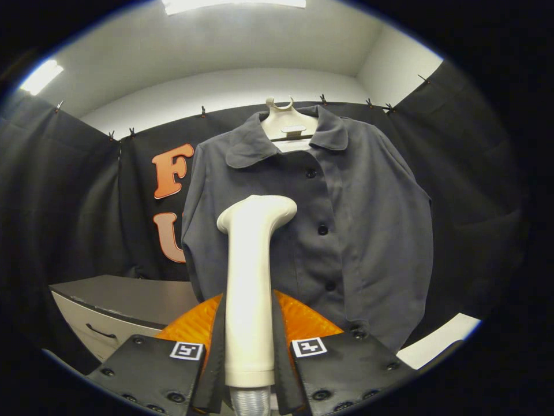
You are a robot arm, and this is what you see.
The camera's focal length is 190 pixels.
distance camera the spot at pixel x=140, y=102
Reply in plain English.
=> It's about 111.4 cm away.
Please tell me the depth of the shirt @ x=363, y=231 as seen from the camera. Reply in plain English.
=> 27.2 cm, roughly.
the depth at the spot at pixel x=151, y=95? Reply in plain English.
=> Depth: 113.5 cm.
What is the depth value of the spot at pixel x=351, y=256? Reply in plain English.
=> Close to 26.0 cm.
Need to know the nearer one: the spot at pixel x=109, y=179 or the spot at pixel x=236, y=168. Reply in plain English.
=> the spot at pixel x=236, y=168
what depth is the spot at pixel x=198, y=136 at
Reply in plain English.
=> 94.4 cm or so.
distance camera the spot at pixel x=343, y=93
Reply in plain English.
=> It's 132.3 cm away.
